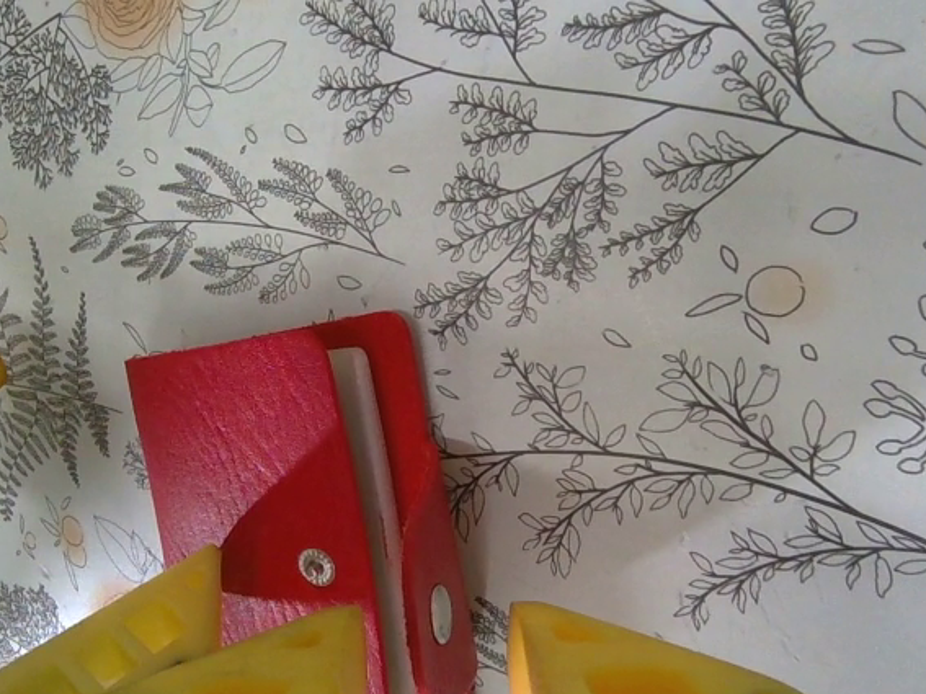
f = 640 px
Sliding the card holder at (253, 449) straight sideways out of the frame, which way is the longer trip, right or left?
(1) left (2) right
(2)
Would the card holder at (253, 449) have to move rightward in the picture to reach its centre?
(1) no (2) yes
(2)
